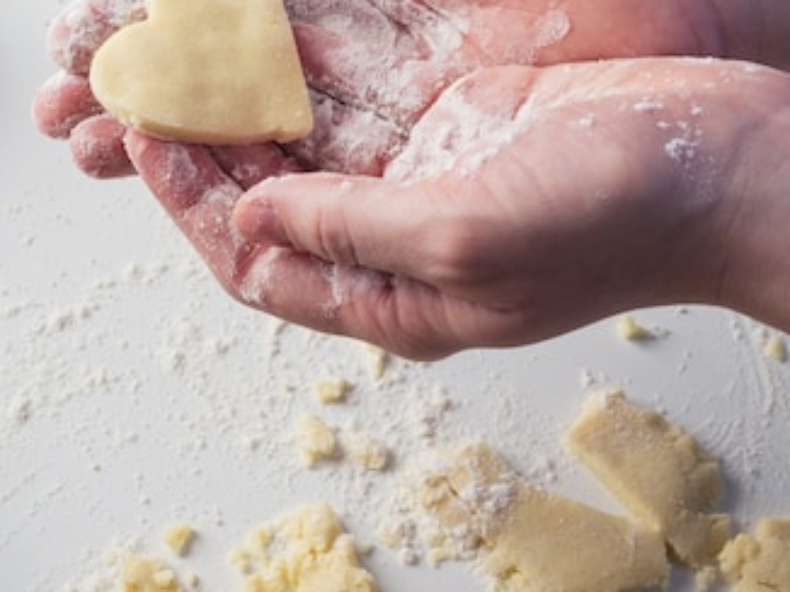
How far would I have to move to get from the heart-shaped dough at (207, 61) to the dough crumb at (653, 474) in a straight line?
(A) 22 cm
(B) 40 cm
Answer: A
